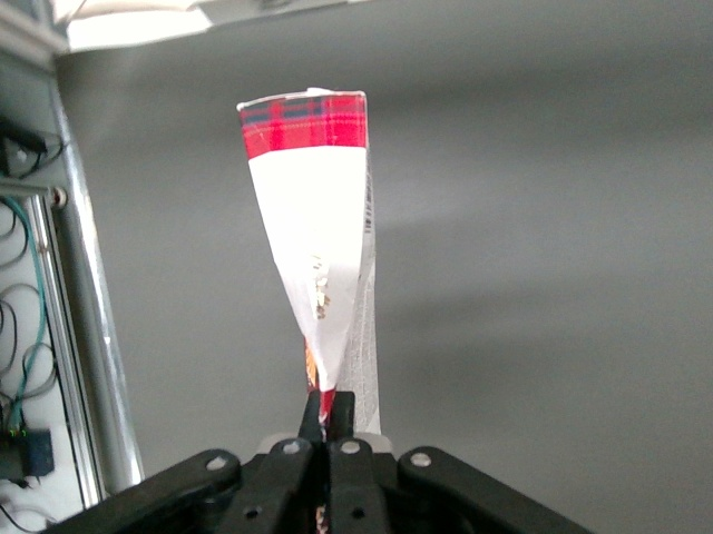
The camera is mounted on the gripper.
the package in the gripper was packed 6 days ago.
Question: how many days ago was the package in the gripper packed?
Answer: it was packed 6 days ago.

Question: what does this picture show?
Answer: a black robot gripper is holding a mostly white package with a red plaid band in front of a plain grey background.

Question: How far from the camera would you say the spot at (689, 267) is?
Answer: around 48 cm

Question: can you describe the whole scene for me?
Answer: a black gripper at the bottom is pinching a white package with a red plaid strip across its top. behind it is a plain grey surface. on the left there's a metal frame with some loose cables, including a teal one.

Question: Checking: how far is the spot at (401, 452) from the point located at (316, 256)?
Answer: around 45 cm

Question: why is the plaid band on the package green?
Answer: it's not green, it's mostly red

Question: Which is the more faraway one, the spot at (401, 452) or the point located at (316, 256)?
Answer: the spot at (401, 452)

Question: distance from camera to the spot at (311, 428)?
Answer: around 13 cm

